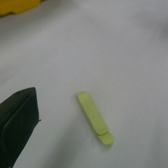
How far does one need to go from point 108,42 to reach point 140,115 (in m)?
0.14

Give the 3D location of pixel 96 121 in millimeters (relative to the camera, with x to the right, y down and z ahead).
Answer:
(13, 40, 162)

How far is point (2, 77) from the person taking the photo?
7.46 inches

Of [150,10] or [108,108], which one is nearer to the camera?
[108,108]

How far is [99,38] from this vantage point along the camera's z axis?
26.3 centimetres

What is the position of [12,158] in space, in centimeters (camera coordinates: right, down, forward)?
(-3.1, 3.3, 6.8)

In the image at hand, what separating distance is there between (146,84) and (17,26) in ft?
0.72

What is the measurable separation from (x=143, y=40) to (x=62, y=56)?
0.16 meters

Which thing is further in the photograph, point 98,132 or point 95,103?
point 95,103

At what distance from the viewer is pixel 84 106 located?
0.17 m

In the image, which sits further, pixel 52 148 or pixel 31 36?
pixel 31 36

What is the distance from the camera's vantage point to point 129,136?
0.17m

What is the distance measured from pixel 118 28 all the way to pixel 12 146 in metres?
0.28

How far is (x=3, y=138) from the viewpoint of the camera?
0.06 meters

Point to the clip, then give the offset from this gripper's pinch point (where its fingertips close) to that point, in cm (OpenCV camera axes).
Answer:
(94, 116), offset (-0.3, 2.8, 5.2)

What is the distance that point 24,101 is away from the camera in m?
0.08

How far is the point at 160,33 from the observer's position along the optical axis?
11.76 inches

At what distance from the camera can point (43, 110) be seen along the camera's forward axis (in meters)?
0.17
